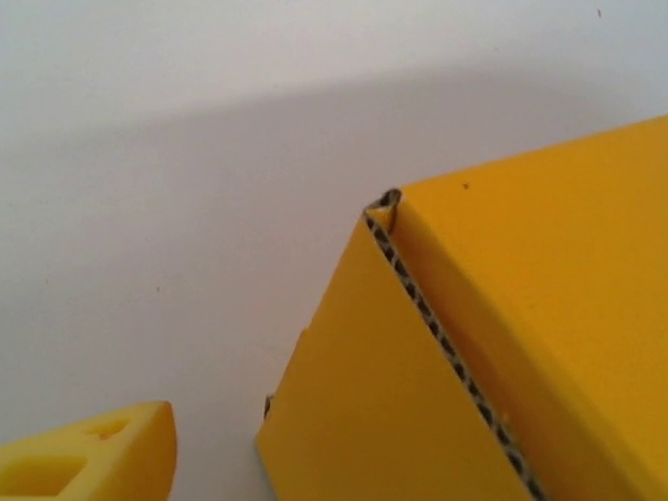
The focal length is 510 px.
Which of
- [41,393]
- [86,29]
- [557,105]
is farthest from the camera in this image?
[557,105]

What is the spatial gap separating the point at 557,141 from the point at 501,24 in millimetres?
65

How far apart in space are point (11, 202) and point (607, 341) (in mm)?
146

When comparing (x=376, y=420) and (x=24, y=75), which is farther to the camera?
(x=24, y=75)

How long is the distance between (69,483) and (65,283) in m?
0.08

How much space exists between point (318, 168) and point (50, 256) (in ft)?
0.29

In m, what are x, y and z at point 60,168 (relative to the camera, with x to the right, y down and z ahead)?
(-0.081, -0.024, 0.145)

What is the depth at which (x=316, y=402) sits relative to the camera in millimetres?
93

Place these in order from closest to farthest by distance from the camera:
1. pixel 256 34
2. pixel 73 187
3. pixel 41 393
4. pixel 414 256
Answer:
pixel 414 256
pixel 41 393
pixel 73 187
pixel 256 34

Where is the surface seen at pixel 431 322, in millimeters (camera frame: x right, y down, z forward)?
(12, 9, 65)

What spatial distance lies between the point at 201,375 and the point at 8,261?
0.06 meters

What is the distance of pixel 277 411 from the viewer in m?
0.11

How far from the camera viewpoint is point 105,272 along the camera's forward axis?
13.9cm

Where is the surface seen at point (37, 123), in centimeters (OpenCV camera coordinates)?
(-9.0, -3.8, 14.8)

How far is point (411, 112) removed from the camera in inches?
7.88

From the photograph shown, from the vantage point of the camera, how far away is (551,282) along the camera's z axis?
0.06m

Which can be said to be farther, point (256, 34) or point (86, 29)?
point (256, 34)

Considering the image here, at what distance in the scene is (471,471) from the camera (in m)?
0.06

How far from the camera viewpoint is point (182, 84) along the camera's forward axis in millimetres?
170

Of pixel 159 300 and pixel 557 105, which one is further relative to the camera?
pixel 557 105

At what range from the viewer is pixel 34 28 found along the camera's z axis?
15.9 centimetres

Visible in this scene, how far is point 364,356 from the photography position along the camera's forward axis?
77 millimetres

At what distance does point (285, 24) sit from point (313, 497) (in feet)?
0.54
